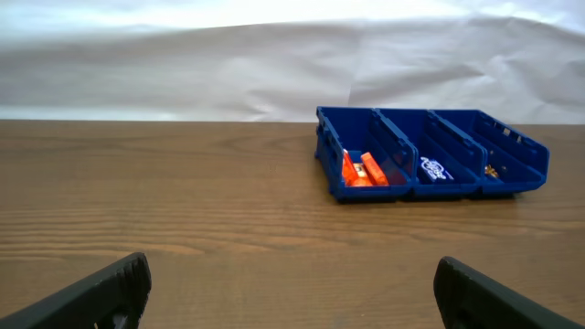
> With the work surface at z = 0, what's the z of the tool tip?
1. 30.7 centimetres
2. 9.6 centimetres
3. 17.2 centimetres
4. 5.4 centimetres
3
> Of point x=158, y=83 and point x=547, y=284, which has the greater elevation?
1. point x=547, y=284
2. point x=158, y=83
2
